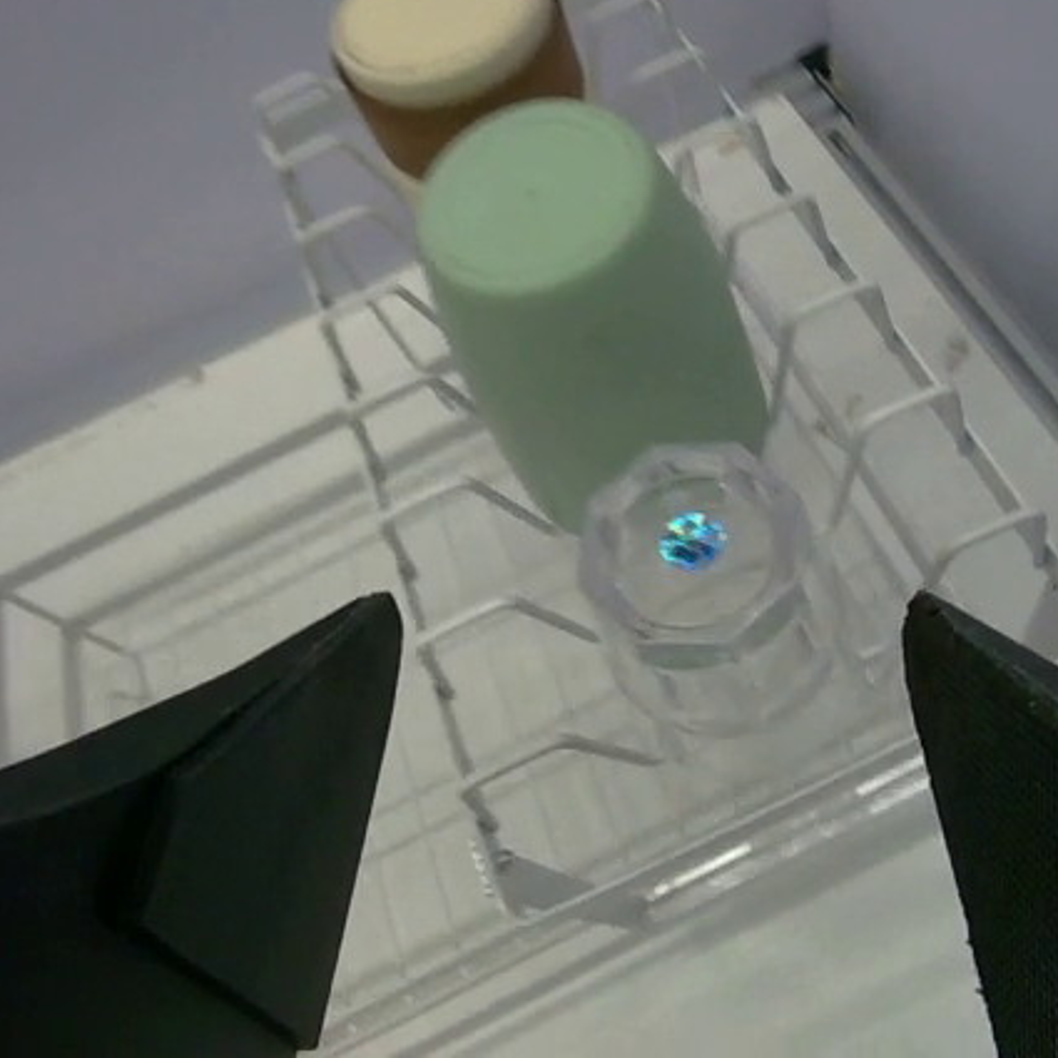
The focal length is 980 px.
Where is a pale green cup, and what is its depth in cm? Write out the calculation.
Location: (588, 309)
Edges: (455, 358), (711, 243)
Size in the image = √((711 − 455)² + (358 − 243)²) = 281 px
Real size ≈ 6.2 cm
Distance from the camera = focal length × real size ÷ size in the image = 980 × 6.2 ÷ 281 = 21.6 cm
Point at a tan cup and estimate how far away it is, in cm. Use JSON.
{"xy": [449, 36], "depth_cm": 26.6}
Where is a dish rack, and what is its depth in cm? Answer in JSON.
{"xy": [543, 810], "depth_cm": 47.3}
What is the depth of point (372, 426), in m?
0.60
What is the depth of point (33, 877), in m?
0.06
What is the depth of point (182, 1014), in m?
0.08
